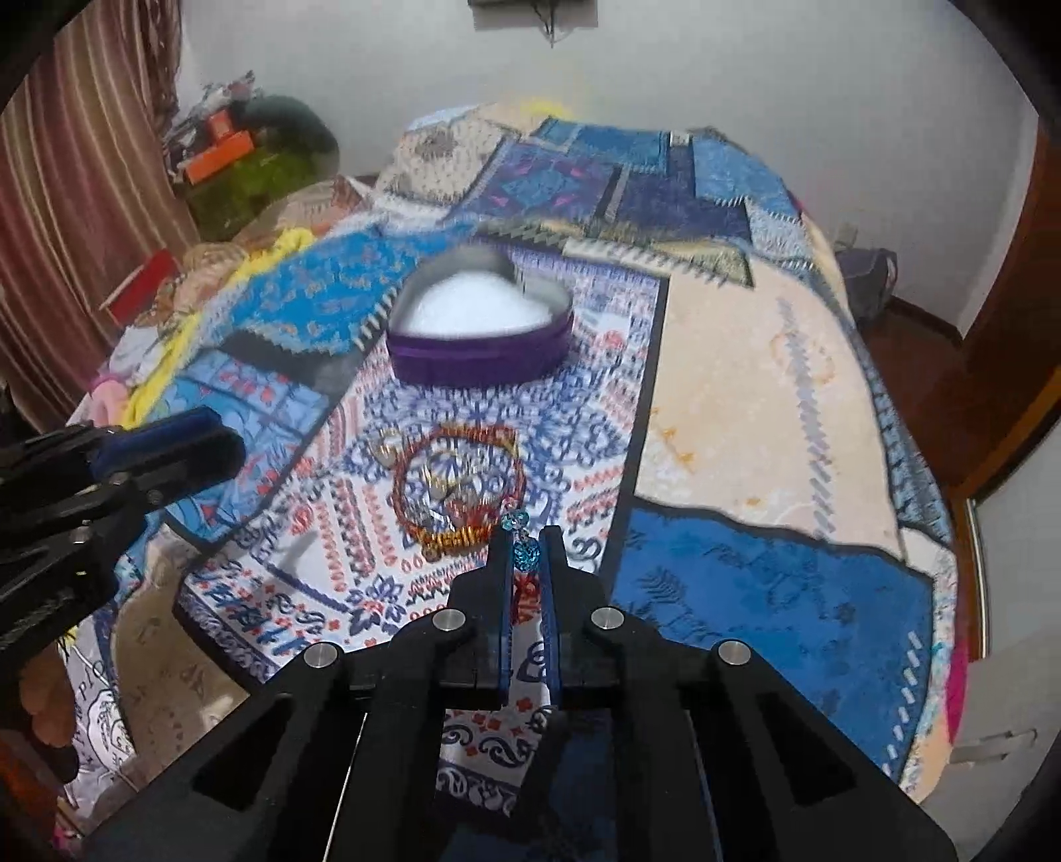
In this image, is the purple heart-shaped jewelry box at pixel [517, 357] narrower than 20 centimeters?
Yep.

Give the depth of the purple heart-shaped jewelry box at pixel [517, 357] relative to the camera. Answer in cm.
It's roughly 20.5 centimeters from the lens.

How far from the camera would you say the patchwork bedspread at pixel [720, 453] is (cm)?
Maybe 18.5 centimeters.

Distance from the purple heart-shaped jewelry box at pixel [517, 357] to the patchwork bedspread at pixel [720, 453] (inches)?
That's roughly 4.4 inches.

